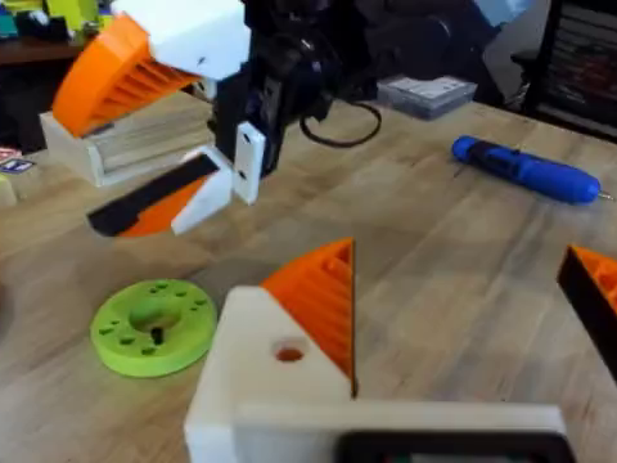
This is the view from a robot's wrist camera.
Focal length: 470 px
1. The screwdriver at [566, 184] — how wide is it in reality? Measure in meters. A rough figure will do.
0.04
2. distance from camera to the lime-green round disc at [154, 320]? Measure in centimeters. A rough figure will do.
38
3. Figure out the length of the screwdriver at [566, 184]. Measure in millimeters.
243
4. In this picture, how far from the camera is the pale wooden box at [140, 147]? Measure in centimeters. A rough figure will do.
58
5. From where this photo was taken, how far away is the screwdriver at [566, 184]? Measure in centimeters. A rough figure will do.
62
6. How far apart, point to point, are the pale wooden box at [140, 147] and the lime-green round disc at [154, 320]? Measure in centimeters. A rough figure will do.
29
